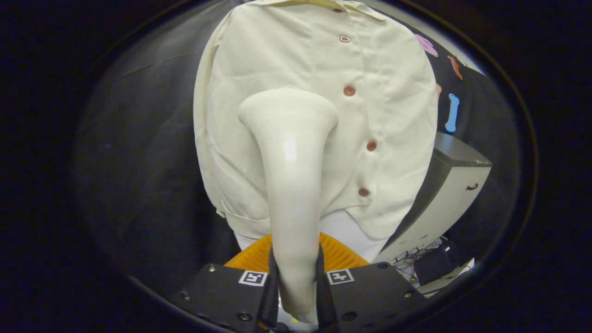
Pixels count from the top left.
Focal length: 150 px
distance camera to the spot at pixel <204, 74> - 14.2 centimetres
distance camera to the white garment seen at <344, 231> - 24.7 centimetres
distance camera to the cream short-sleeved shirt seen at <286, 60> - 13.3 centimetres
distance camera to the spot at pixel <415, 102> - 15.0 centimetres
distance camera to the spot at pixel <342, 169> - 19.4 centimetres
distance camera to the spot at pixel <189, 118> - 26.8 centimetres
